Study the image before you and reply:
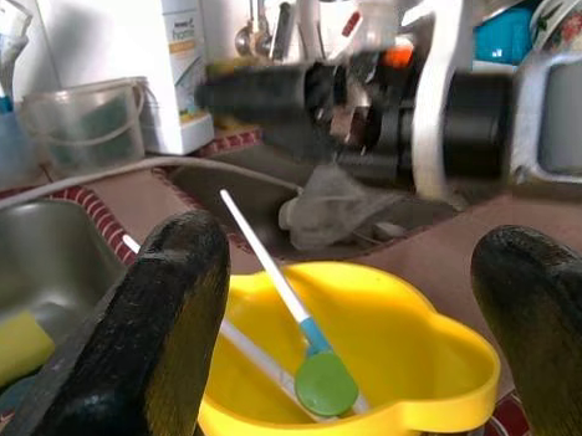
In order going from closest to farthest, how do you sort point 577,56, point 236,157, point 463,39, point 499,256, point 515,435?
1. point 499,256
2. point 577,56
3. point 463,39
4. point 515,435
5. point 236,157

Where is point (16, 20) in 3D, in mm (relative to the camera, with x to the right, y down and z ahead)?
(-268, -194, 493)

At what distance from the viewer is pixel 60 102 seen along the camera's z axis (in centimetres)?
51.1

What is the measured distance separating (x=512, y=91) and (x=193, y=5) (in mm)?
490

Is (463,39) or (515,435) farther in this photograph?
(515,435)

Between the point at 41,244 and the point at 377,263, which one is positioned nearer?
the point at 377,263

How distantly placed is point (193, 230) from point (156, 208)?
41.2cm

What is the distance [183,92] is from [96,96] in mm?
102

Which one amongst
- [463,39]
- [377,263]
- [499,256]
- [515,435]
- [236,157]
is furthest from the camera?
[236,157]

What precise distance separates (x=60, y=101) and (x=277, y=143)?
1.210ft

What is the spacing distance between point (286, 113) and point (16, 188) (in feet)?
1.49

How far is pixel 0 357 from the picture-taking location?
515 mm

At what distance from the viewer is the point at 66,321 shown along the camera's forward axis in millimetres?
576

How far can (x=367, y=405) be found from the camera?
8.47 inches

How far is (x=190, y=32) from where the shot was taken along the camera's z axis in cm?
58.6

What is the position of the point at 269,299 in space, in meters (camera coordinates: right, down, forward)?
(-0.011, 0.042, 0.261)

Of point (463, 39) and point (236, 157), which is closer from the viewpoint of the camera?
point (463, 39)

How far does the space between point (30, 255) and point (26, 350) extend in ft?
0.34

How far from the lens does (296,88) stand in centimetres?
20.5

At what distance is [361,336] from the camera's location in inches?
10.07

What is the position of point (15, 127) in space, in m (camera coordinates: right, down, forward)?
(-0.292, -0.097, 0.540)

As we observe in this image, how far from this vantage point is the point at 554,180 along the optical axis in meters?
0.18

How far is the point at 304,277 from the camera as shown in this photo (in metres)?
0.27
